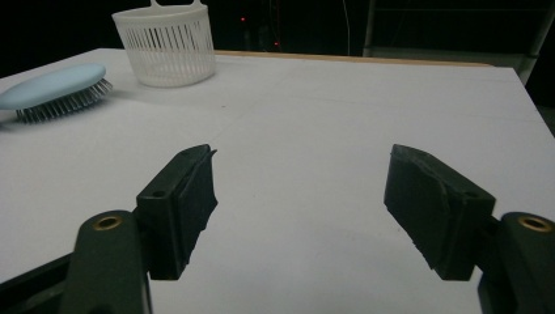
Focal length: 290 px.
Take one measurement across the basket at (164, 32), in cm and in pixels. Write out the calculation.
True span ≈ 12.0 cm
Edge pixels: (124, 49), (211, 36)
Span in pixels = sqrt((211 - 124)^2 + (49 - 36)^2) = 88 px
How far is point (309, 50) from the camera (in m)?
1.741
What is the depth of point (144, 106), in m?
0.356
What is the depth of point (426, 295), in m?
0.141
